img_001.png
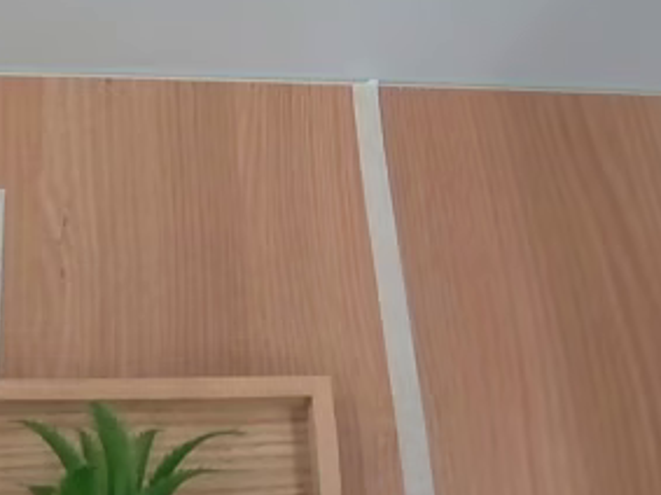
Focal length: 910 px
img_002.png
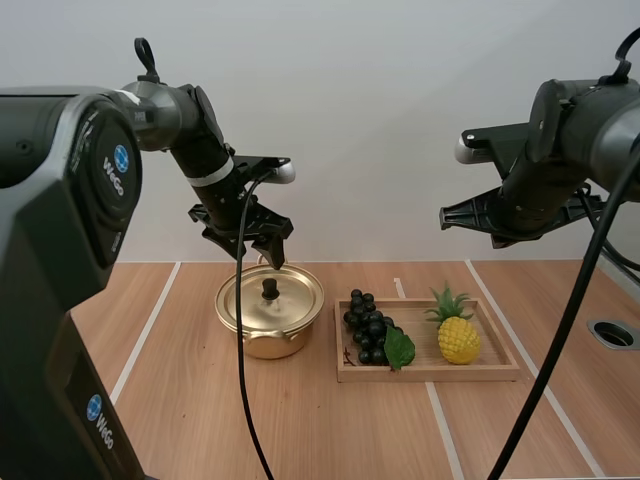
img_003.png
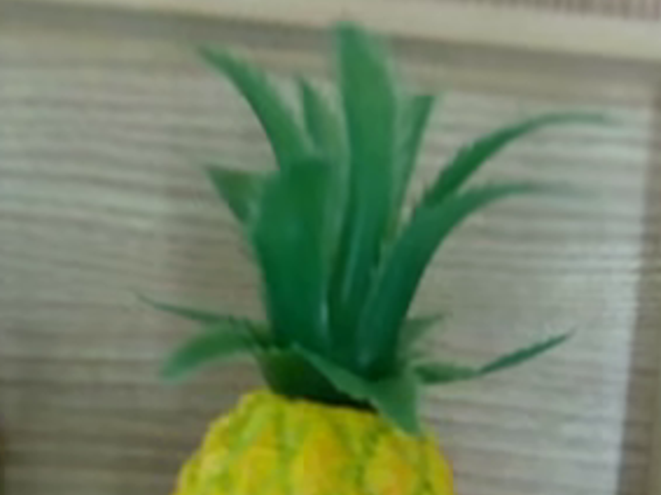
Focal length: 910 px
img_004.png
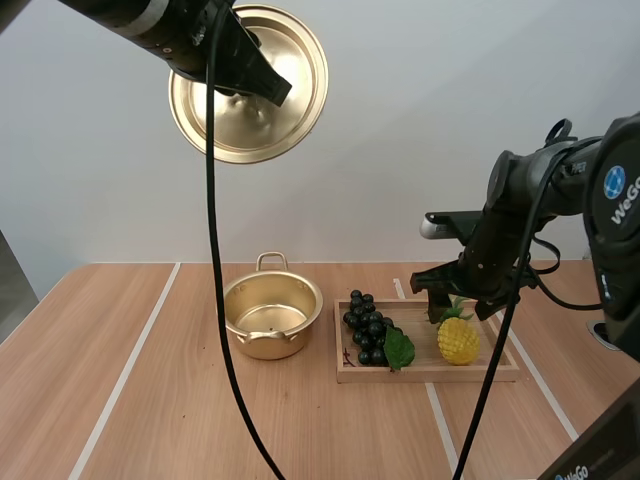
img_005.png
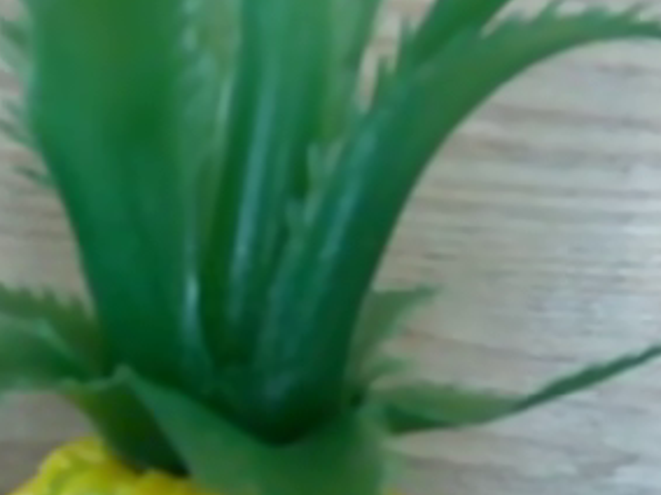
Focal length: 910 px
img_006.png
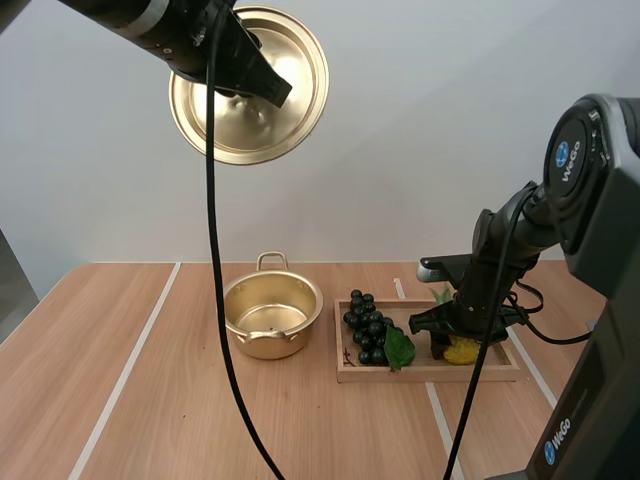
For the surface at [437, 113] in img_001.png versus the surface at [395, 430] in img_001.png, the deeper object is the surface at [437, 113] in img_001.png.
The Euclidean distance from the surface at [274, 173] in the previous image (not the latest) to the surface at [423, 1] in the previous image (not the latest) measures 0.05 meters.
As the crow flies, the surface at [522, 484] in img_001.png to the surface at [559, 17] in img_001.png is 0.20 meters.
